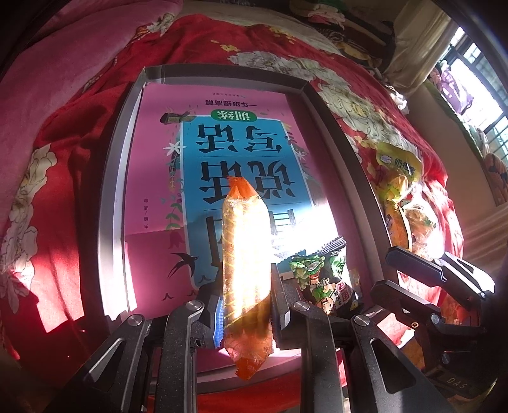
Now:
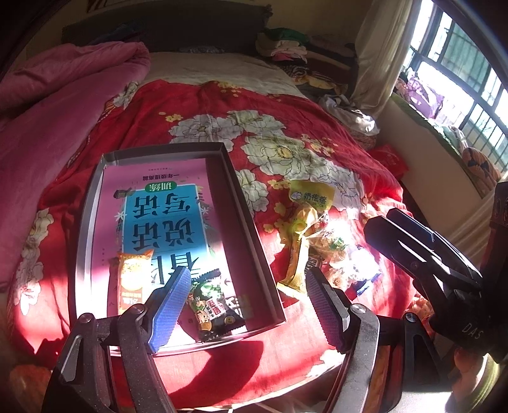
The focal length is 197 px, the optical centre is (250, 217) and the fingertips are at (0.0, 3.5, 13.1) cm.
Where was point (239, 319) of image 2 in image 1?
[360, 303]
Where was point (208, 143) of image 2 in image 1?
[288, 77]
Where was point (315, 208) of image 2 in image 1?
[407, 178]
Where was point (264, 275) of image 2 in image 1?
[378, 246]
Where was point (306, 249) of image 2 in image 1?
[407, 220]
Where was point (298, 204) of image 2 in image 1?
[387, 169]
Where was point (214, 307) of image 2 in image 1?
[343, 291]
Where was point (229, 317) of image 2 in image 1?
[354, 302]
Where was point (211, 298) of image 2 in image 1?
[341, 279]
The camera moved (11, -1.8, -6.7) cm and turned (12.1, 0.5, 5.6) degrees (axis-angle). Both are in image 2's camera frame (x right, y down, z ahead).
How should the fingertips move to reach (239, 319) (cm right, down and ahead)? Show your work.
In image 1: (360, 303)
Lens distortion: too large to triangulate
Depth by eye ≈ 18.4 cm
Right of the camera ≈ -1.1 cm
Down from the camera ≈ 10.5 cm
From the fingertips = (right, down, depth) - fingertips = (-1.1, 10.5, 18.4) - (0.0, 3.5, 13.1) = (-1.1, 7.0, 5.3) cm
Between the fingers? no
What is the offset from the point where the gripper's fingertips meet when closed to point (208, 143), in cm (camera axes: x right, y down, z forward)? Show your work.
In image 1: (288, 77)
Lens distortion: too large to triangulate
Depth by eye ≈ 31.7 cm
Right of the camera ≈ -7.2 cm
Down from the camera ≈ -12.8 cm
From the fingertips = (right, down, depth) - fingertips = (-7.2, -12.8, 31.7) - (0.0, 3.5, 13.1) = (-7.2, -16.3, 18.6) cm
Between the fingers? no
